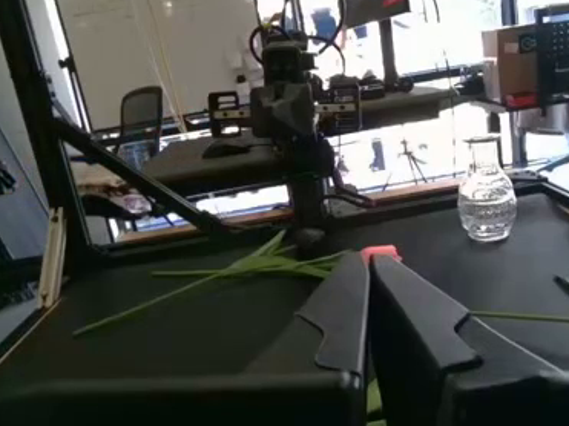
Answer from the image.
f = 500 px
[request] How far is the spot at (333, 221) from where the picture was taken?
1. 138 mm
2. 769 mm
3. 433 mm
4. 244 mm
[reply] 2. 769 mm
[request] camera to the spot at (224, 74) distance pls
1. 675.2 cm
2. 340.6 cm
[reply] 2. 340.6 cm
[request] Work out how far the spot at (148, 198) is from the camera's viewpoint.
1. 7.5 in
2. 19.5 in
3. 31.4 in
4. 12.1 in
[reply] 3. 31.4 in
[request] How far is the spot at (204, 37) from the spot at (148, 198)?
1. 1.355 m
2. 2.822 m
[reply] 2. 2.822 m
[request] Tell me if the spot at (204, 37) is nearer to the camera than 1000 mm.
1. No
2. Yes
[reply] 1. No
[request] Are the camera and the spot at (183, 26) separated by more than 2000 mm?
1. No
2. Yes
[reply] 2. Yes
